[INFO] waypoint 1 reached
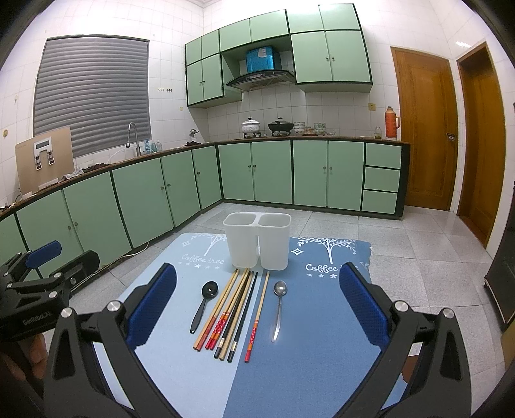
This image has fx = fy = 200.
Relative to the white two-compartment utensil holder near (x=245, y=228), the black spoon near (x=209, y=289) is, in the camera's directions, 0.077 m to the left, 0.132 m down and 0.035 m back.
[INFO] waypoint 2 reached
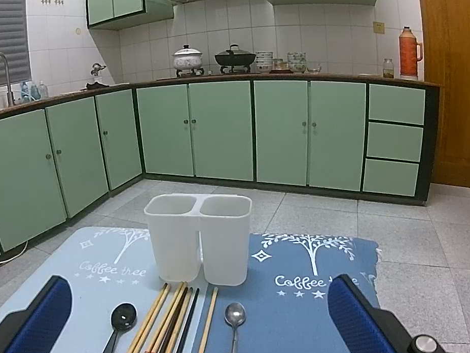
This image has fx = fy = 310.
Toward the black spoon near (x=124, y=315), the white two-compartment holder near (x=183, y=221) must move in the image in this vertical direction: down.
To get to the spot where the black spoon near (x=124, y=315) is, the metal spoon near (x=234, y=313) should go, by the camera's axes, 0.150 m to the left, 0.007 m down and 0.001 m back.
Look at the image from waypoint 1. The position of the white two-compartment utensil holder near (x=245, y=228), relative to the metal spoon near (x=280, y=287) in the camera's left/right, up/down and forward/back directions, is 0.073 m to the left, 0.126 m up and 0.033 m forward.
